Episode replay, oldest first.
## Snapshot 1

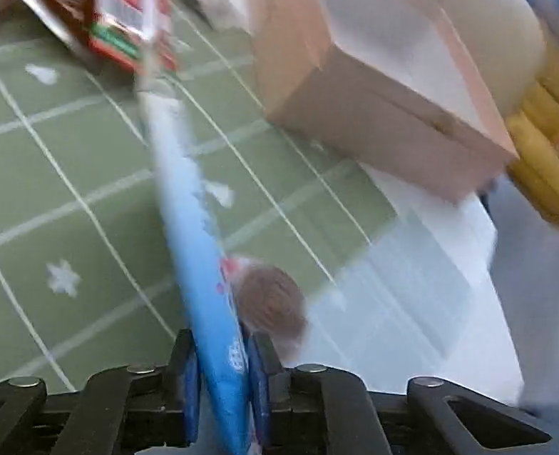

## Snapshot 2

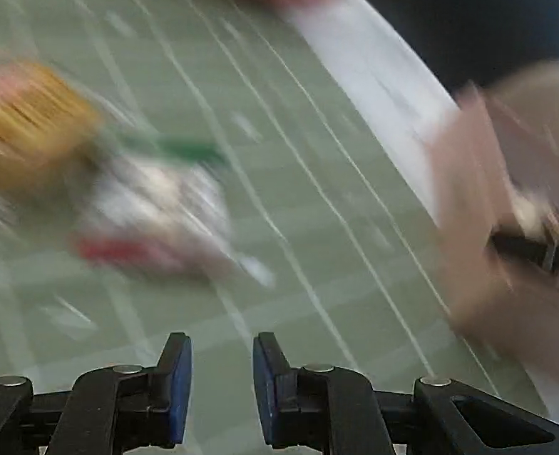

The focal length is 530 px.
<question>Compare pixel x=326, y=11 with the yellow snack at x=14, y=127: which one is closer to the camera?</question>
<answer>yellow snack at x=14, y=127</answer>
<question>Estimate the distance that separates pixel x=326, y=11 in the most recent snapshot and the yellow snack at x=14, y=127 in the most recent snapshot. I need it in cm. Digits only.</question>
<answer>40.1</answer>
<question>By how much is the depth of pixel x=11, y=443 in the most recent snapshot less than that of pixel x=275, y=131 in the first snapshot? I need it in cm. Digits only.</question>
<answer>25.3</answer>
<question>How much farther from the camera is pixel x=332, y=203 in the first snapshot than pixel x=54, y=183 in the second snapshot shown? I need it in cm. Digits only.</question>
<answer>9.1</answer>
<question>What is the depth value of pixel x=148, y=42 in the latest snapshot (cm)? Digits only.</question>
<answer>33.9</answer>
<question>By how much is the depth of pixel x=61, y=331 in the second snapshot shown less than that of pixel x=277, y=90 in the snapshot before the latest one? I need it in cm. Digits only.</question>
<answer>12.7</answer>
